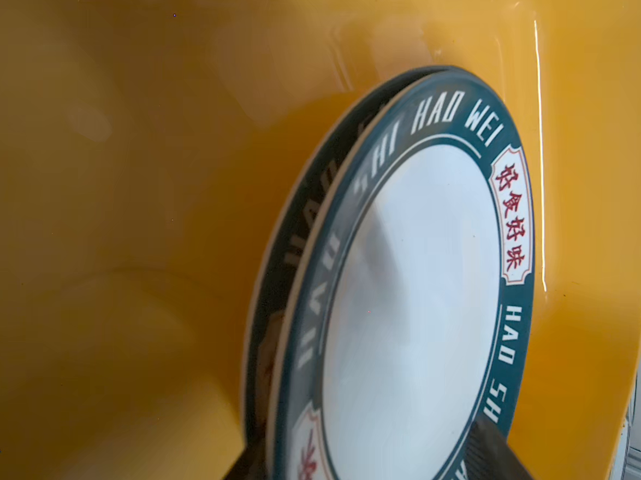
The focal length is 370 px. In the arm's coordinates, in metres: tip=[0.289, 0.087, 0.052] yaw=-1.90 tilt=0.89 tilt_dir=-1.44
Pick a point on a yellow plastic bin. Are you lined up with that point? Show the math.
Yellow plastic bin: pixel (78, 189)
Where the gripper would land, going straight down: (326, 411)
Gap right in the image: about -0.048 m
Gap up in the image: about 0.060 m
Image right, in the arm's axes = (cos(yaw), sin(yaw)) = (cos(-1.90), sin(-1.90)) = (-0.323, -0.946)
Image up, in the arm's axes = (-sin(yaw), cos(yaw)) = (0.946, -0.323)
Move = gap right * image right + gap up * image up = -0.048 * (-0.323, -0.946) + 0.060 * (0.946, -0.323) = (0.072, 0.026) m
Target = tip + move = (0.289, 0.087) + (0.072, 0.026) = (0.361, 0.113) m
Distance to move = sqrt(0.072^2 + 0.026^2) = 0.077 m
Lined up (within 0.02 m)? 0.077 >= 0.02, so no
